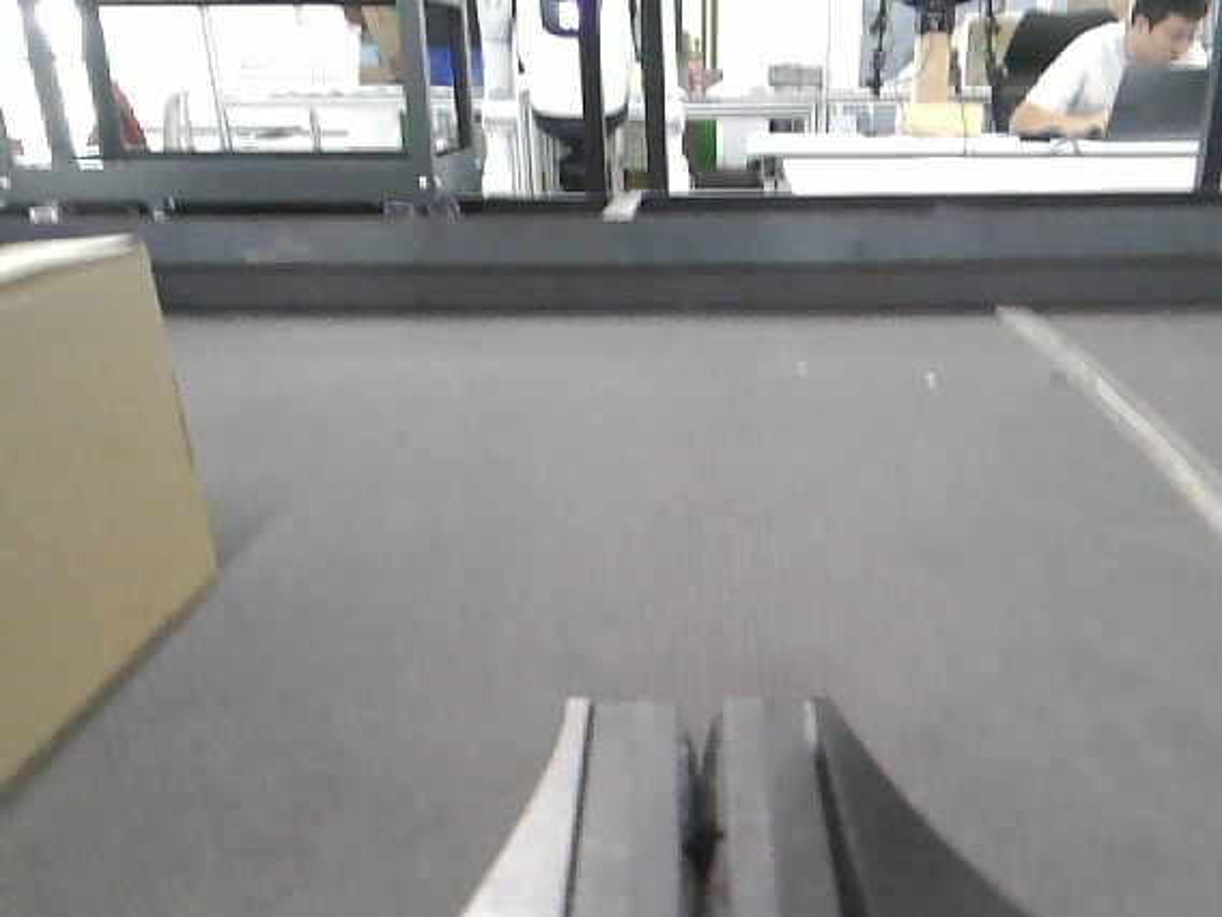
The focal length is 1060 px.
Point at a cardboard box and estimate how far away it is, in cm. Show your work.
Pixel: (108, 554)
Opposite edges: (108, 237), (108, 683)
Span in pixels = 683 - 237 = 446 px
Physical span ~ 17.7 cm
Distance from the camera = focal length * physical span / span in pixels = 1060 * 17.7 / 446 = 42.1 cm
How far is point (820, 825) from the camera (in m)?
0.09
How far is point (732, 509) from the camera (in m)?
0.57
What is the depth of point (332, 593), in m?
0.49
